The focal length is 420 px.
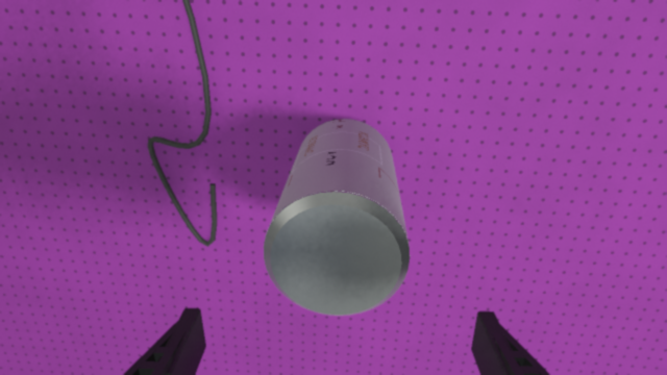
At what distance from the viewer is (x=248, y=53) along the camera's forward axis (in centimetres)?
27.1

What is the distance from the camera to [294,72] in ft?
0.898

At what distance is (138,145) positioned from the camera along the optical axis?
11.87 inches

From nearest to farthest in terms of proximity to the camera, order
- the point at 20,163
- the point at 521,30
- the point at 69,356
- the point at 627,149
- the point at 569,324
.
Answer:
the point at 521,30, the point at 627,149, the point at 20,163, the point at 569,324, the point at 69,356

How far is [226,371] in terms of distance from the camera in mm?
390

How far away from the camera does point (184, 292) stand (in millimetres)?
354

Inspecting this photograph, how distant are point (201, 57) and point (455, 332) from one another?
290mm

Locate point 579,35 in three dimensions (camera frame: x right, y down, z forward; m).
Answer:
(0.148, -0.091, 0.255)

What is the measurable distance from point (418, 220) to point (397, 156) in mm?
53

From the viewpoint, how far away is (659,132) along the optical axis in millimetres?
276

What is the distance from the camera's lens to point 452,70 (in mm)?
267

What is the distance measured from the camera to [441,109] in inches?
10.95

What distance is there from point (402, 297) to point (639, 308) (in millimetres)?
186

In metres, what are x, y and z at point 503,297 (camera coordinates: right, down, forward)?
(0.136, 0.088, 0.337)

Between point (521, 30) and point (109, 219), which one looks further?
point (109, 219)

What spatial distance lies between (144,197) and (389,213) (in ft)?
0.712

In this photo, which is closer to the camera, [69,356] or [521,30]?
[521,30]
